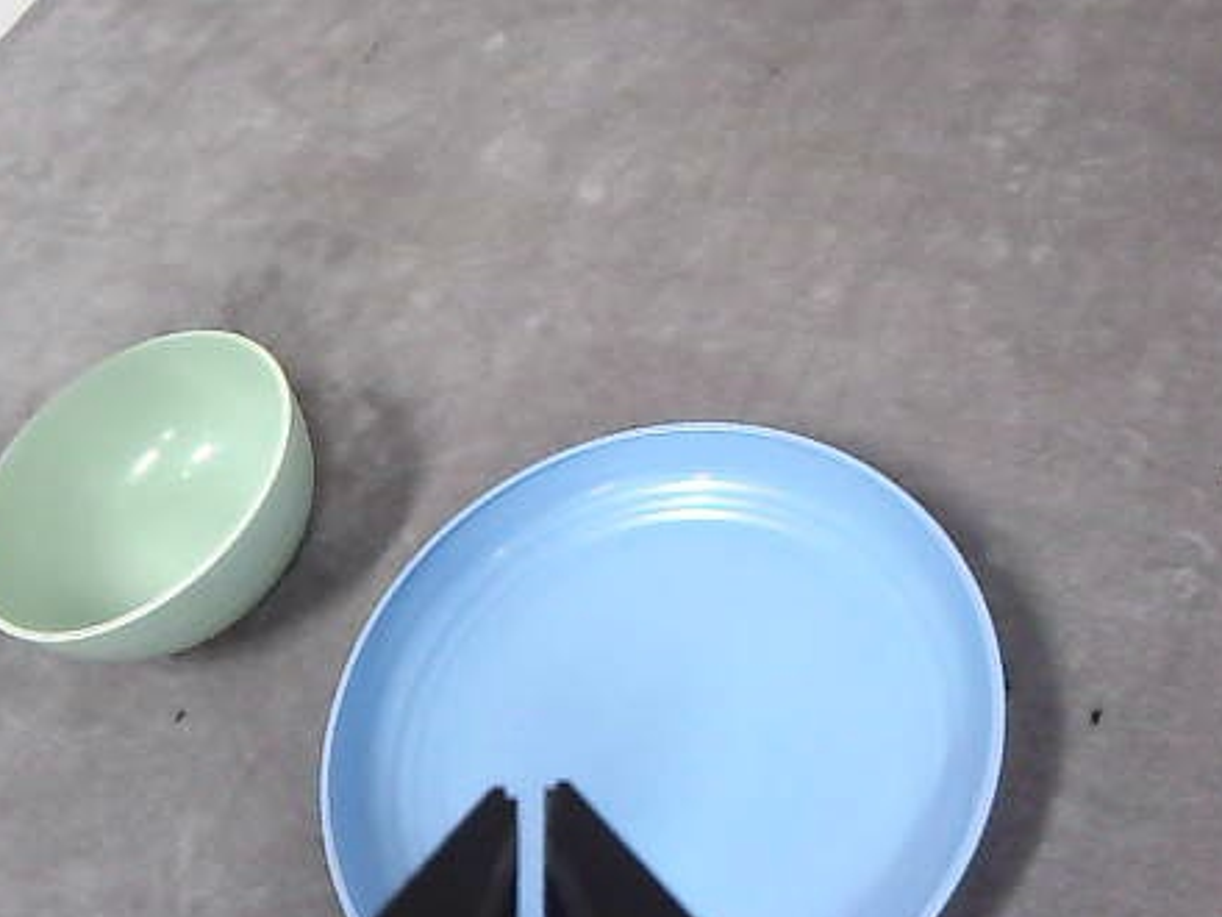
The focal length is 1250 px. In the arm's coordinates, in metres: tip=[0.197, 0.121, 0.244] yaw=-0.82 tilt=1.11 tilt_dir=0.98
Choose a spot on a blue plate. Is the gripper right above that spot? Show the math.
Blue plate: pixel (709, 626)
Going straight down, the gripper lands: below the picture
Offset right in the picture ≈ -0.032 m
Offset up in the picture ≈ 0.165 m
Picture right, in the arm's axes = (cos(yaw), sin(yaw)) = (cos(-0.82), sin(-0.82)) = (0.682, -0.731)
Picture up, in the arm's axes = (-sin(yaw), cos(yaw)) = (0.731, 0.682)
Move = offset right · picture right + offset up · picture up = -0.032 · (0.682, -0.731) + 0.165 · (0.731, 0.682) = (0.099, 0.136) m
New position = tip + move = (0.197, 0.121) + (0.099, 0.136) = (0.296, 0.257) m
Length of the move = √(0.099² + 0.136²) = 0.168 m
Lined up (within 0.02 m)? 0.168 ≥ 0.02, so no
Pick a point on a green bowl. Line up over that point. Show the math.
Green bowl: pixel (143, 509)
Going straight down, the gripper lands: below the picture
Offset right in the picture ≈ -0.264 m
Offset up in the picture ≈ 0.282 m
Picture right, in the arm's axes = (cos(yaw), sin(yaw)) = (cos(-0.82), sin(-0.82)) = (0.682, -0.731)
Picture up, in the arm's axes = (-sin(yaw), cos(yaw)) = (0.731, 0.682)
Move = offset right · picture right + offset up · picture up = -0.264 · (0.682, -0.731) + 0.282 · (0.731, 0.682) = (0.026, 0.385) m
New position = tip + move = (0.197, 0.121) + (0.026, 0.385) = (0.223, 0.506) m
Length of the move = √(0.026² + 0.385²) = 0.386 m
Lined up before the move (within 0.02 m)? 0.386 ≥ 0.02, so no
